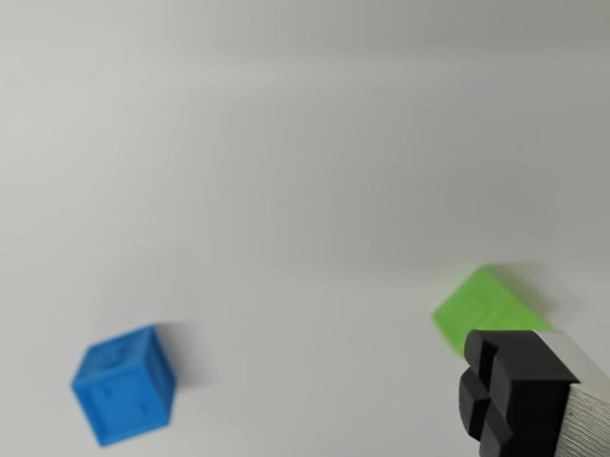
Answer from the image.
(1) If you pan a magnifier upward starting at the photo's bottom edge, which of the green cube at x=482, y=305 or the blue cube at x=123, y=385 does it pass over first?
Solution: the blue cube
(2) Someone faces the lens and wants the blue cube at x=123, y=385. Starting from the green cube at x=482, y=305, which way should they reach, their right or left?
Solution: right
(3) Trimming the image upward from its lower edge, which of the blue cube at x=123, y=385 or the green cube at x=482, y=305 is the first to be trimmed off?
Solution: the blue cube
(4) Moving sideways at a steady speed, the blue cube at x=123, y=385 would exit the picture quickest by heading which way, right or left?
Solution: left
